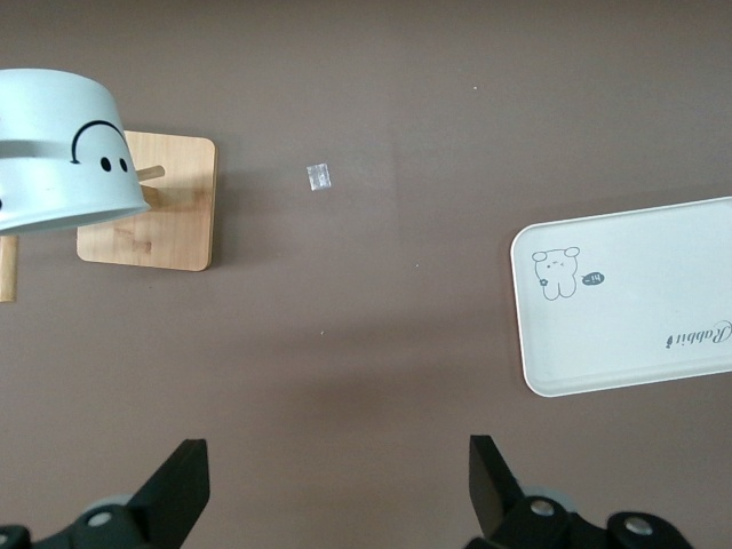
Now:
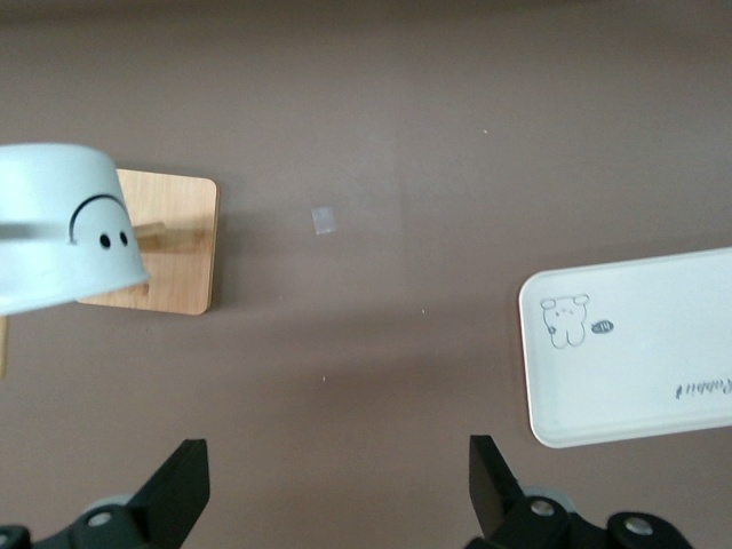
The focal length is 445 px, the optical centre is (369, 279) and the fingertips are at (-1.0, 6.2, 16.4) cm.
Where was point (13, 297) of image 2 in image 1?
[19, 212]
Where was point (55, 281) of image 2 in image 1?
[59, 196]
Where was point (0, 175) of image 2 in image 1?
[4, 95]
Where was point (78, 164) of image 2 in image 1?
[79, 89]
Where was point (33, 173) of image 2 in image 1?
[35, 94]
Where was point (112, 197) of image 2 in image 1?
[112, 126]
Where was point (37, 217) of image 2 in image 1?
[40, 136]
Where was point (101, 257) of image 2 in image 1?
[102, 178]
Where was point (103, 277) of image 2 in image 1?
[105, 197]
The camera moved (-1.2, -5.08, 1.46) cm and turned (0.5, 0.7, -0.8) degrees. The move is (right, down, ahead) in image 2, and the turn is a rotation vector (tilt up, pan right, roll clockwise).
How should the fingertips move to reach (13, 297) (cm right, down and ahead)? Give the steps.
Same point in image 1: (19, 212)
Lens distortion: small
With the camera's turn undone = (19, 212) rotated by (-0.5, -0.7, 0.8) degrees = (12, 210)
Disparity in y = 210 - 297 = -87 px
Pixels from centre = 210 - 279 = -69 px
Depth = (focal length · move down - pixels from centre · move ahead) / disparity = (445 · (-5.08) - (-69) · 1.46) / (-87) = (-2260.6 - (-100.74)) / (-87) = -2159.86 / (-87) = 24.8 cm
Right of the camera ≈ -20.1 cm
Down from the camera ≈ 1.0 cm
Offset = (right, down, depth) - fingertips = (-20.1, 1.0, 24.8) - (-1.0, 6.2, 16.4) = (-19.1, -5.2, 8.4) cm
Between the fingers? no
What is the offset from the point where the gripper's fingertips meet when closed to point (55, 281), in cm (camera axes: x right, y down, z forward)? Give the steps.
Same point in image 1: (59, 196)
Lens distortion: small
With the camera's turn undone = (59, 196) rotated by (-0.5, -0.7, 0.8) degrees = (53, 195)
Disparity in y = 195 - 281 = -86 px
Pixels from centre = 195 - 279 = -84 px
Depth = (focal length · move down - pixels from centre · move ahead) / disparity = (445 · (-5.08) - (-84) · 1.46) / (-86) = (-2260.6 - (-122.64)) / (-86) = -2137.96 / (-86) = 24.9 cm
Right of the camera ≈ -17.8 cm
Down from the camera ≈ 0.1 cm
Offset = (right, down, depth) - fingertips = (-17.8, 0.1, 24.9) - (-1.0, 6.2, 16.4) = (-16.8, -6.1, 8.5) cm
Between the fingers? no
